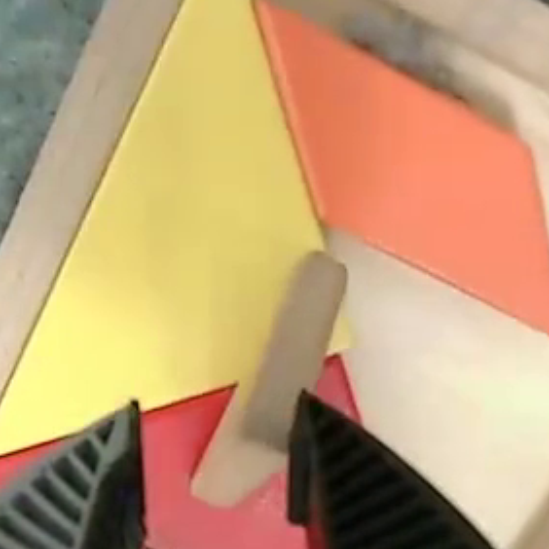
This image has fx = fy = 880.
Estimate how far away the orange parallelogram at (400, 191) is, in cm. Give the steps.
Physical span ≈ 2.3 cm
Opposite edges: (372, 245), (450, 97)
Span in the image = √((450 − 372)² + (245 − 97)²) = 167 px
Depth = focal length × physical span / span in the image = 880 × 2.3 / 167 = 12.1 cm
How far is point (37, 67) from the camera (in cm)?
12.9
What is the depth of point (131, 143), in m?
0.125
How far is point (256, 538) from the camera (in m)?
0.147
